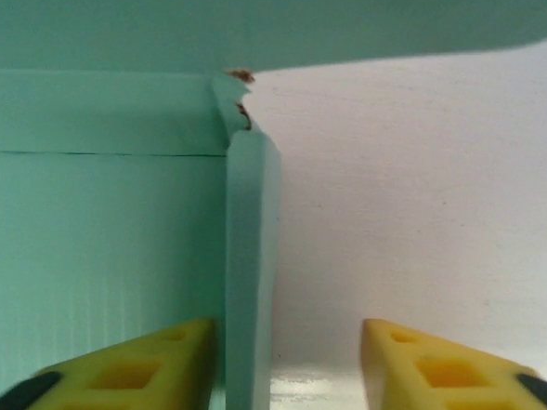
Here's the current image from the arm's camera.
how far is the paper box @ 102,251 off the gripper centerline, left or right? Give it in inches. Left by 2.0 in
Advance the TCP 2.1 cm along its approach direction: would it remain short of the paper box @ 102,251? No
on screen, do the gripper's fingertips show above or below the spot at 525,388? Above
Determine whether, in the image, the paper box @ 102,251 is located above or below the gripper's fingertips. Above
